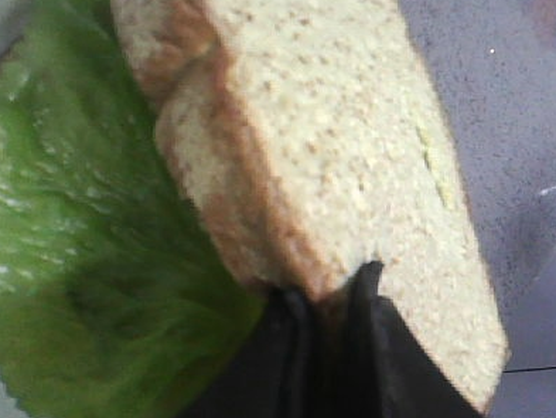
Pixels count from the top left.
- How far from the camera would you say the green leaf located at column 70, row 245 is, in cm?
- Approx. 15.3 cm
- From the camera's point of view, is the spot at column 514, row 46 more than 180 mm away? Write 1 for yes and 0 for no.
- 1
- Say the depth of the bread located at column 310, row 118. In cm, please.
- Approx. 12.4 cm
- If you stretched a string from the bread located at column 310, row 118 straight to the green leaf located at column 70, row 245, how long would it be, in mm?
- Approx. 62 mm
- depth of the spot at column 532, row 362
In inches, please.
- Approx. 41.7 in
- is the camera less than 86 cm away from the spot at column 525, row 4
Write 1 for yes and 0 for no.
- 1
